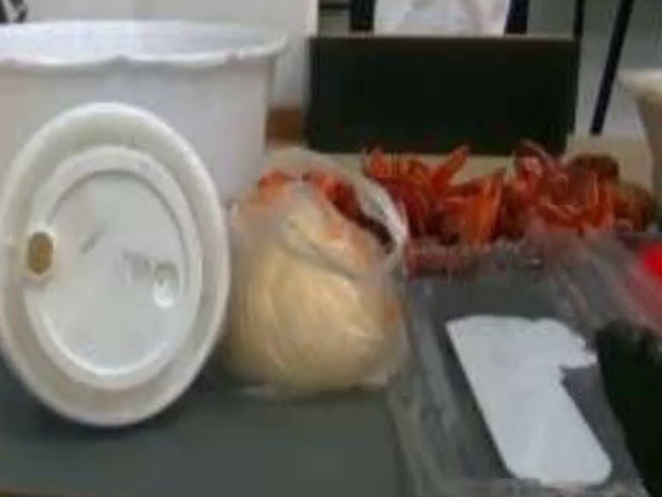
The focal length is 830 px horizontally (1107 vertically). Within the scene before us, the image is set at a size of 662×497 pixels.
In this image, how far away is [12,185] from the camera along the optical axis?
279mm

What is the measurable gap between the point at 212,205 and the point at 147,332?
0.139ft

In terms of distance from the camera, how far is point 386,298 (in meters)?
0.343

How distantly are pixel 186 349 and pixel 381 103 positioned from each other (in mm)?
474

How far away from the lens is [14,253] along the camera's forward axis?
0.919 ft

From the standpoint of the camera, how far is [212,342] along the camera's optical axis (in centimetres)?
30.3

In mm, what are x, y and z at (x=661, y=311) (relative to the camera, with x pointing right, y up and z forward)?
(129, -20, 362)

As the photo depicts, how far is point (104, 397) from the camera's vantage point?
0.290m

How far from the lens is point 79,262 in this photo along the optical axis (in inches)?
11.21

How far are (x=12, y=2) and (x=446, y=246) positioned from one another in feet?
1.409

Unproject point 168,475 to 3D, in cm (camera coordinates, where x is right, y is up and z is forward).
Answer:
(-5.6, -5.9, 27.9)

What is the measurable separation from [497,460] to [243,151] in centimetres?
21.4

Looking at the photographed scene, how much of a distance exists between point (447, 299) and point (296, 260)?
0.117m

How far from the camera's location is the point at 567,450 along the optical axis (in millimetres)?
304

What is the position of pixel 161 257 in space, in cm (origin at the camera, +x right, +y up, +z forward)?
(-6.1, -0.3, 29.4)

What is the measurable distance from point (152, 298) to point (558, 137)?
1.813ft

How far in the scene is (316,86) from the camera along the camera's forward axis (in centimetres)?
74.0

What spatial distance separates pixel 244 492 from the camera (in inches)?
10.84
